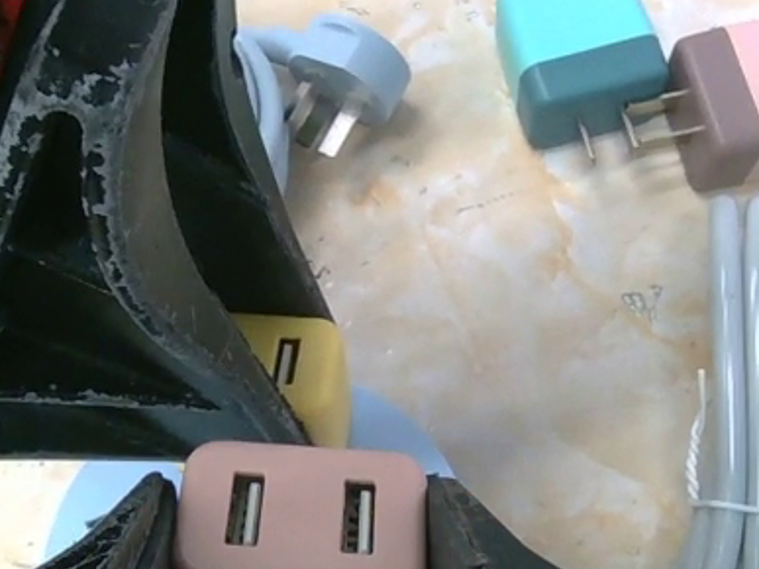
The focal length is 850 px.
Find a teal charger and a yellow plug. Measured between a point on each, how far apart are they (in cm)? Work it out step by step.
Teal charger: at (581, 51), depth ~ 24.5 cm
Yellow plug: at (297, 346), depth ~ 18.3 cm
Offset in the image plane ~ 11.8 cm
Depth offset = 24.5 - 18.3 = 6.2 cm
Total distance = sqrt(offset in the image plane**2 + depth offset**2) = sqrt(11.8**2 + 6.2**2) = 13.3 cm
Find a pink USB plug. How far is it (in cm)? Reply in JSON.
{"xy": [303, 517], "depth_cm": 13.2}
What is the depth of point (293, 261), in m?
0.17
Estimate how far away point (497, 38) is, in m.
0.27
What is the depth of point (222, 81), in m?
0.14
